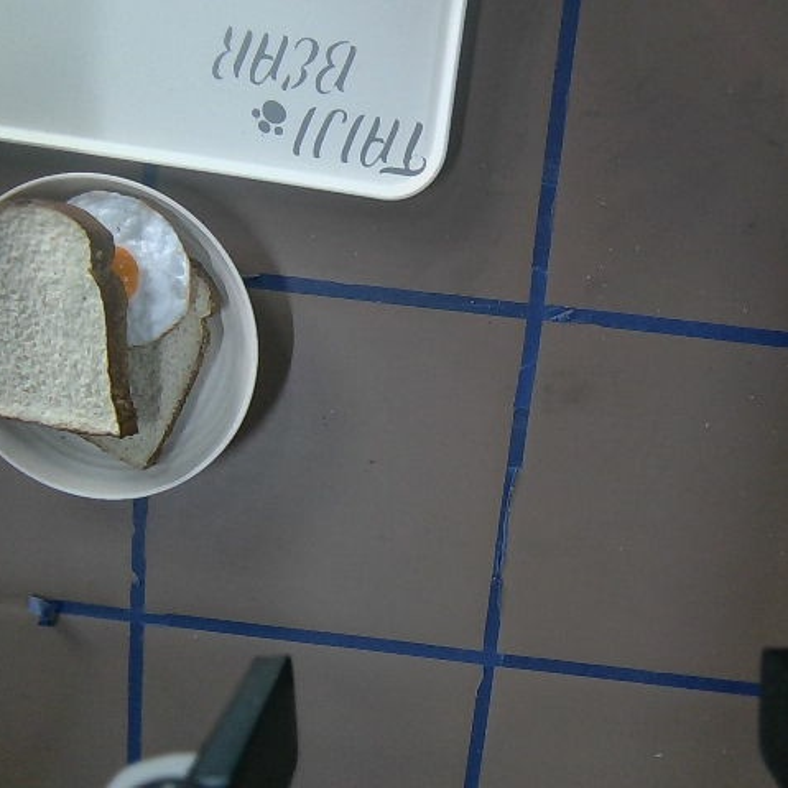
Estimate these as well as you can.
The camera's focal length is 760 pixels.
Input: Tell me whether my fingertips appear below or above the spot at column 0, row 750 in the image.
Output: above
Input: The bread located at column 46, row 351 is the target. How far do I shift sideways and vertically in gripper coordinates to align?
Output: left: 0.265 metres, up: 0.053 metres
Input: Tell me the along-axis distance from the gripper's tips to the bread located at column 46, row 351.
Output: 0.300 metres
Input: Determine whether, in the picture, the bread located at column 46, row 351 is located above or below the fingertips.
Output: above
